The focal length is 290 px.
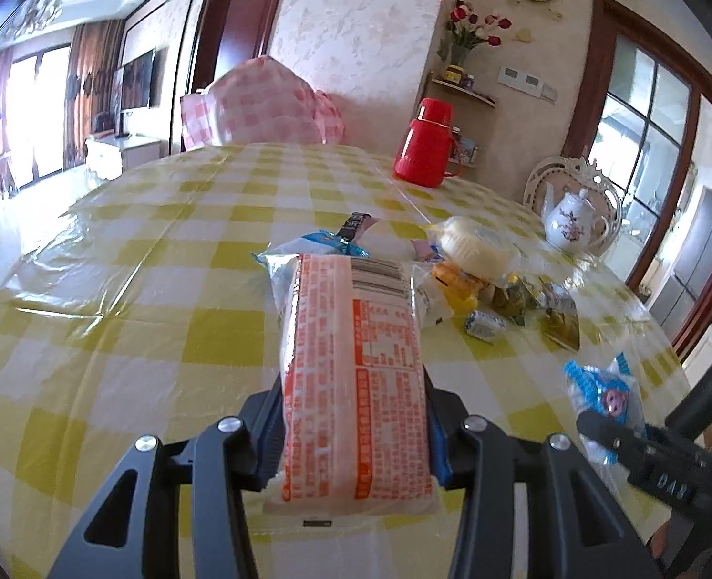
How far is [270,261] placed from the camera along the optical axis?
0.254 m

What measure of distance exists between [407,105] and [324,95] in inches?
17.23

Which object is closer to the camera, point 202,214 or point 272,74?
point 202,214

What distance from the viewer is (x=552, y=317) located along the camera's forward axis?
30.4 centimetres

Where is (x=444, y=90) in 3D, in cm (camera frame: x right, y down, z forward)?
(43.7, -98.2, 116.2)

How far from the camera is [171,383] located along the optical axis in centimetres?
15.3

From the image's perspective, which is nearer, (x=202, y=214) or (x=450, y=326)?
(x=450, y=326)

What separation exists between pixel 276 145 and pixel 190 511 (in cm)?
92.9

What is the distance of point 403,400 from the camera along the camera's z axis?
0.088 m

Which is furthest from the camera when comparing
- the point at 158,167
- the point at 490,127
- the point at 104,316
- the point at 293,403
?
the point at 490,127

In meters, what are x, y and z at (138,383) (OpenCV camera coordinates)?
(-0.140, 0.059, 0.143)

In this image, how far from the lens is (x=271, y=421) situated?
7.9 cm

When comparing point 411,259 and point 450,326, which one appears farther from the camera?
point 411,259

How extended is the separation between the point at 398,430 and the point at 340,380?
0.024 metres

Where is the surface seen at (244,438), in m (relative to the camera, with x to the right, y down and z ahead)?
(-0.031, 0.042, 0.071)

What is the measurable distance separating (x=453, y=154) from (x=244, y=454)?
1541 mm

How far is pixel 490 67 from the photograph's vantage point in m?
1.100

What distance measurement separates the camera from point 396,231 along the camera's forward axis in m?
0.423

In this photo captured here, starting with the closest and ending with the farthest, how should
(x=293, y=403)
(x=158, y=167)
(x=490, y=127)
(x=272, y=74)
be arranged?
(x=293, y=403), (x=158, y=167), (x=272, y=74), (x=490, y=127)

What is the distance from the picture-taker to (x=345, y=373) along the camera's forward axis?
9.0 centimetres

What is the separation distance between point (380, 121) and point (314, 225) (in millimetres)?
1153

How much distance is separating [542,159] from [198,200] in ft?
5.146

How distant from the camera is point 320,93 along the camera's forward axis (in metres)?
1.257
